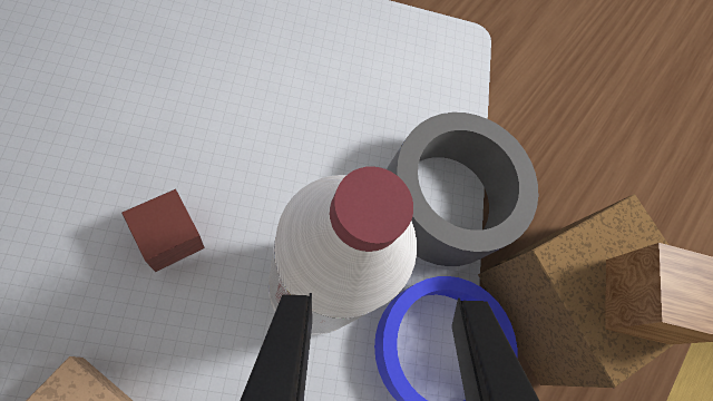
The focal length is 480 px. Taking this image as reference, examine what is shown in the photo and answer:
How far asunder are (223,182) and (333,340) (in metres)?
0.138

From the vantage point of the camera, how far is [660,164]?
0.442 meters

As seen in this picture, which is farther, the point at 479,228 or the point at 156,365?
the point at 479,228

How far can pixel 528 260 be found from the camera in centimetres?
30.4

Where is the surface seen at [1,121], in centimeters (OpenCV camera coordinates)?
(-24.7, -5.5, 33.8)

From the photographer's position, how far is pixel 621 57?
1.567ft

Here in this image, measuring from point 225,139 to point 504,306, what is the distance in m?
0.241

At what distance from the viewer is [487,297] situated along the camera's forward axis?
0.340 metres

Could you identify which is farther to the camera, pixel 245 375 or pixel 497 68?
pixel 497 68

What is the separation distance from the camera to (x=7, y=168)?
0.328m

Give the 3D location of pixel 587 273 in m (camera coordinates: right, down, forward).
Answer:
(0.143, 0.045, 0.300)

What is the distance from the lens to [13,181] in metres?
0.327

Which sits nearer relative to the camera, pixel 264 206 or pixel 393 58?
pixel 264 206

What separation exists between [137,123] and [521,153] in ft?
0.932

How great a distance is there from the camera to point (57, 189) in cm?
33.0

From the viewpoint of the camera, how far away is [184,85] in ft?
1.230

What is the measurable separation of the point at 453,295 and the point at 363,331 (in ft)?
0.232
